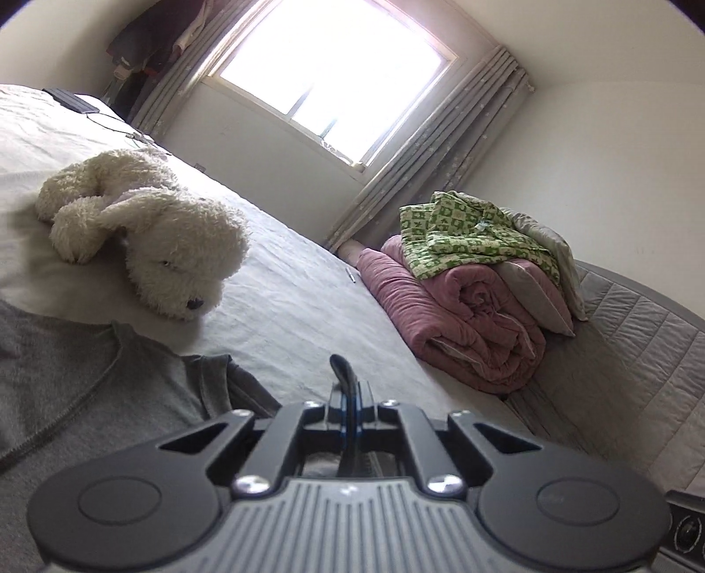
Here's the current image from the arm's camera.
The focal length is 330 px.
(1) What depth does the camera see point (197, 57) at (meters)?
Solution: Around 1.49 m.
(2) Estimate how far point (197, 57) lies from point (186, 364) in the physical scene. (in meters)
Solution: Around 2.26 m.
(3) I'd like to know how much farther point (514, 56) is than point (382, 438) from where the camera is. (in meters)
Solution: Around 1.71 m.
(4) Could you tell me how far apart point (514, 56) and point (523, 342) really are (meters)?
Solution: Around 2.47 m.
